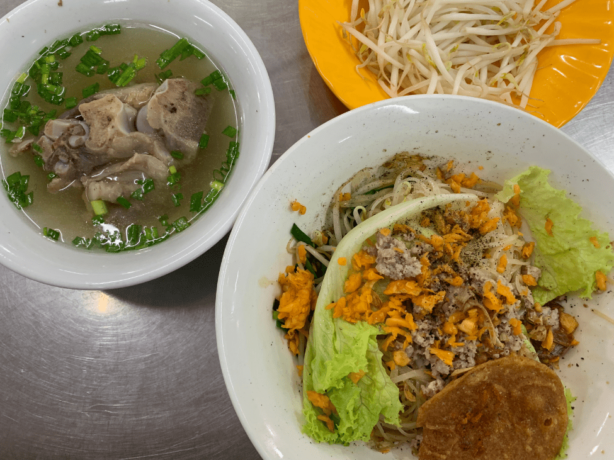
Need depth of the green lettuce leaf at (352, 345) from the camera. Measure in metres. 0.214
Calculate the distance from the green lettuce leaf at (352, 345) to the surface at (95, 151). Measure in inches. 7.4
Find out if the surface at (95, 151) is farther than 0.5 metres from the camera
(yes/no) No.
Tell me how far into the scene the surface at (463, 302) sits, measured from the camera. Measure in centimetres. 22.5
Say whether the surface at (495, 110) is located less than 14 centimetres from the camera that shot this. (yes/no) No.
